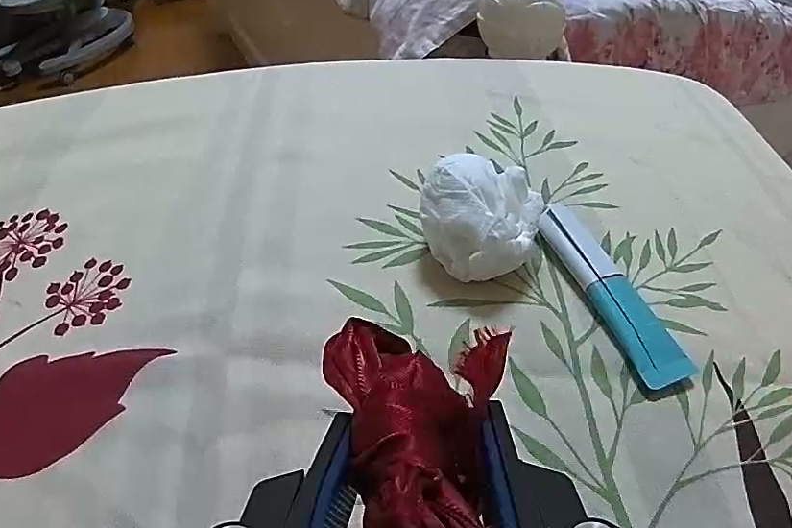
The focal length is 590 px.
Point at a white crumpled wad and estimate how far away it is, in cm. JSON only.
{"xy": [480, 212], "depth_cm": 21.0}
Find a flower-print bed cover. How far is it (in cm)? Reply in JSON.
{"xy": [23, 174], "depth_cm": 28.7}
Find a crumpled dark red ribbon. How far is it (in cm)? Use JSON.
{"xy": [413, 462], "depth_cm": 10.3}
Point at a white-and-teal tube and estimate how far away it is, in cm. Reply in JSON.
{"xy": [618, 296], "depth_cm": 21.6}
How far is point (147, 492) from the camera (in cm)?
16.1
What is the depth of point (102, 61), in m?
1.944
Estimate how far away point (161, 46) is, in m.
2.026
